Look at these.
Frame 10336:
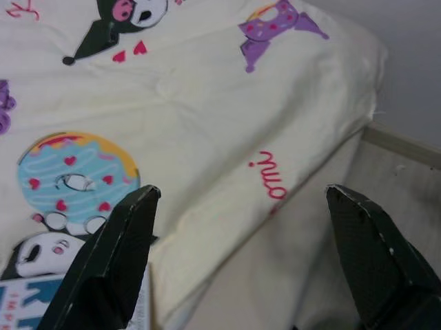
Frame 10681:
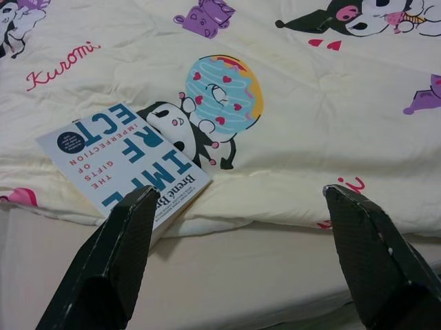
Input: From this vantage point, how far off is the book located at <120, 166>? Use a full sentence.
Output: In this image, the depth of the book located at <120, 166> is roughly 37.9 centimeters.
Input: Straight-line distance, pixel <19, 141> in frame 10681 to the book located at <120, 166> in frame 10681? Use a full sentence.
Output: Pixel <19, 141> in frame 10681 and the book located at <120, 166> in frame 10681 sit about 17.3 centimeters from each other.
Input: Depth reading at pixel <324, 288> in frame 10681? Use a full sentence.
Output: Pixel <324, 288> in frame 10681 sits 35.6 centimeters from the camera.
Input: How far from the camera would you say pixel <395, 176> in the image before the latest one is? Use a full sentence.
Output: The distance from the camera to pixel <395, 176> in the image before the latest one is 83.4 centimeters.
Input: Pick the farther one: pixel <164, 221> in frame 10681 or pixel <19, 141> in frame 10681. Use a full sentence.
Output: From the camera's viewpoint, the farther of pixel <164, 221> in frame 10681 and pixel <19, 141> in frame 10681 is pixel <19, 141> in frame 10681.
